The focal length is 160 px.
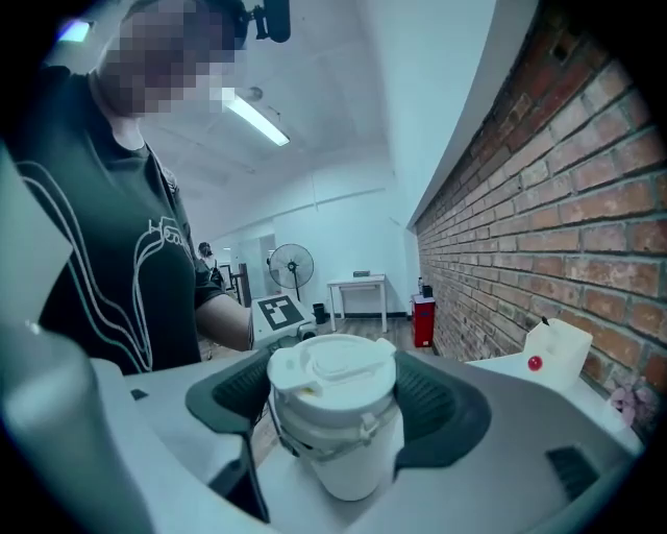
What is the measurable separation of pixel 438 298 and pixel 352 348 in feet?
5.037

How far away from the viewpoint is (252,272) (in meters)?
3.233

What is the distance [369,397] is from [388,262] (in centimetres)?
237.7

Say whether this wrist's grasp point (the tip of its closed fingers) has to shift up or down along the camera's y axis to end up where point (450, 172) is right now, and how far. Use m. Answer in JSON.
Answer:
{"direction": "up", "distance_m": 0.617}

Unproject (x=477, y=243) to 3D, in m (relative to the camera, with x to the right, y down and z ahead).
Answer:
(0.675, -0.134, 0.576)

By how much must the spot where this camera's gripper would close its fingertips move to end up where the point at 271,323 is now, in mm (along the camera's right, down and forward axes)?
(-69, 10, 73)

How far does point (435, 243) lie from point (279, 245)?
2538 millimetres

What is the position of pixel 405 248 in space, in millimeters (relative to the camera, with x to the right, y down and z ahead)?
(1044, -336, 2136)

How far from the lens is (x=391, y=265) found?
227.6 centimetres

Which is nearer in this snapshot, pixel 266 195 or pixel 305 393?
pixel 305 393

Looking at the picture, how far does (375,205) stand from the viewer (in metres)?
2.273

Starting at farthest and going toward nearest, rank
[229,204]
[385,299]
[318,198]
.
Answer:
[229,204], [318,198], [385,299]

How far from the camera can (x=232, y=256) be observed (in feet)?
10.866

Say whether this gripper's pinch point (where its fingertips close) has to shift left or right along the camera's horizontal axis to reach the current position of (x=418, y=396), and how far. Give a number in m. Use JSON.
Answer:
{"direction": "right", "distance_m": 0.047}

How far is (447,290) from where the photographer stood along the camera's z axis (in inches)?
40.66

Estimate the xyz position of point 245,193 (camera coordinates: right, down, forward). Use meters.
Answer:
(-1.946, -1.735, 2.990)

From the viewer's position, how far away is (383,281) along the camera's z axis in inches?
75.91

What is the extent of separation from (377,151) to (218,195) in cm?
368.9

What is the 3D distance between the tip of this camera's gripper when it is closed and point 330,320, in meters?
2.524

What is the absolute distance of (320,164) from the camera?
2.459 metres

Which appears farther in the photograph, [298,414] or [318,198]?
[318,198]

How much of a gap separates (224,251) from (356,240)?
10.510 ft

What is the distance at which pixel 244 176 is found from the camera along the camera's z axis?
2.964 m

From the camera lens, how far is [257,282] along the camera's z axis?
10.531 feet

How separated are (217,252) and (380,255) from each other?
12.743ft

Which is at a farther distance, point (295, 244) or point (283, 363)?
point (295, 244)

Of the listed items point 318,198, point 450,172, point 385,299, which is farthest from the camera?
point 318,198
